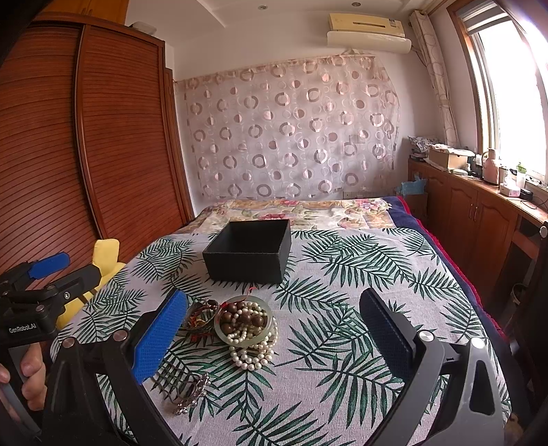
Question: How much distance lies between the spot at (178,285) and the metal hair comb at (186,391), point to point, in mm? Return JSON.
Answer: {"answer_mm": 210}

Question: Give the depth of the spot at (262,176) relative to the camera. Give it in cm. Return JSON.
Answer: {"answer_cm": 223}

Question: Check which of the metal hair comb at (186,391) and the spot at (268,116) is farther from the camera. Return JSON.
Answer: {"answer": "spot at (268,116)"}

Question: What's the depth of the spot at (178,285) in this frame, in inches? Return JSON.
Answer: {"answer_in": 14}

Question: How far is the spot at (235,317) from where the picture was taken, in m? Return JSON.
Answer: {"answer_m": 0.23}

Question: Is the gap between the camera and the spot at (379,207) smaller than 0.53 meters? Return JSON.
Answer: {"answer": false}

